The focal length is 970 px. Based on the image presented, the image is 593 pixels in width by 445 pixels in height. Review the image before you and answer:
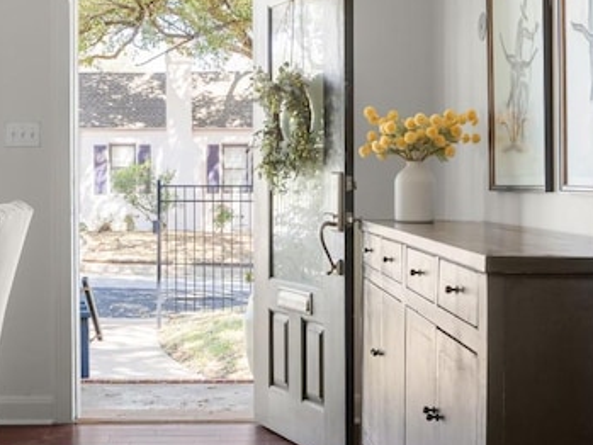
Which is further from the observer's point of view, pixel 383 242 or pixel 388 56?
pixel 388 56

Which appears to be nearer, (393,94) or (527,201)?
(527,201)

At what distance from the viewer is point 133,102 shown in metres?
13.6

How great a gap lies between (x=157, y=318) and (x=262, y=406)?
4.19 meters

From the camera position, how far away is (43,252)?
4.41 meters

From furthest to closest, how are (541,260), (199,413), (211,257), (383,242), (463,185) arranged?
1. (211,257)
2. (199,413)
3. (463,185)
4. (383,242)
5. (541,260)

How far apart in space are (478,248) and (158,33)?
6465 mm

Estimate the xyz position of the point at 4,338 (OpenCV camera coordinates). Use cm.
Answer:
(-136, 54, 444)

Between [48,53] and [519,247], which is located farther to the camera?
[48,53]

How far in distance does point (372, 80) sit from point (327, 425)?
1583 mm

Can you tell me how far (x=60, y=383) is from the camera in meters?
4.45

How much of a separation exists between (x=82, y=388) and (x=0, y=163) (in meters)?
1.53

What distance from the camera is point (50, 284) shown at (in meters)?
4.42

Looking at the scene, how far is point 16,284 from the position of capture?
4414 mm

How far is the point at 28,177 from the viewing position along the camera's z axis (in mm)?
4376

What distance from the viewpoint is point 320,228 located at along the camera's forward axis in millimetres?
3862

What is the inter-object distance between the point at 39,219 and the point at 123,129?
9.42m

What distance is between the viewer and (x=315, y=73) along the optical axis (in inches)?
154

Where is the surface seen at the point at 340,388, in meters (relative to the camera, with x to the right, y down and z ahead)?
(0.17, 0.63, 3.78)

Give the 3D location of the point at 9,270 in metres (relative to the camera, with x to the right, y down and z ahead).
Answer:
(-0.88, 0.15, 2.90)

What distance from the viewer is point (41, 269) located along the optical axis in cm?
442

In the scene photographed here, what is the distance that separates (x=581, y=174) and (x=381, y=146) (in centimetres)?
84

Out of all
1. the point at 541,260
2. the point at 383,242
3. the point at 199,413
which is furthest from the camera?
the point at 199,413
